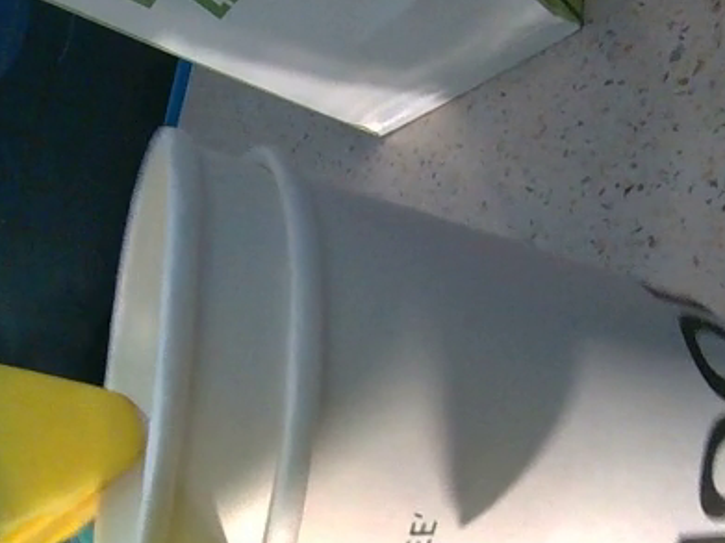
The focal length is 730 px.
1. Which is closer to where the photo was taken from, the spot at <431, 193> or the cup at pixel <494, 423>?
The cup at pixel <494, 423>
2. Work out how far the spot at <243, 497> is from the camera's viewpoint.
0.087 m
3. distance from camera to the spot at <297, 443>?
0.087 m
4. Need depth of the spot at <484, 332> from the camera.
0.104 m
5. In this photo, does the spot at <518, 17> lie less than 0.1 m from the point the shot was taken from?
No
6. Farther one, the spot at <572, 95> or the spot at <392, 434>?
The spot at <572, 95>
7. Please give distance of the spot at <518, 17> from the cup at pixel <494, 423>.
0.175 m
